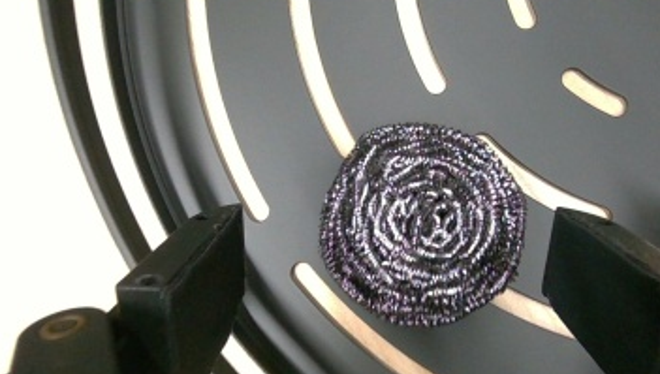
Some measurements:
Estimate the distance that separates pixel (401, 344) and pixel (331, 207).
(a) 22 millimetres
(b) 106 millimetres
(c) 63 millimetres
(d) 37 millimetres
c
Relative to the camera, is pixel (331, 207) farther off than pixel (407, 115)?
(a) Yes
(b) No
b
Guess how far pixel (401, 344) is from the lens.
(a) 54 millimetres
(b) 239 millimetres
(c) 88 millimetres
(d) 145 millimetres
d
How far back from the lens is pixel (350, 8)?
(a) 155 millimetres
(b) 405 millimetres
(c) 251 millimetres
a
Range to pixel (172, 279)?
(a) 111 millimetres
(b) 67 millimetres
b
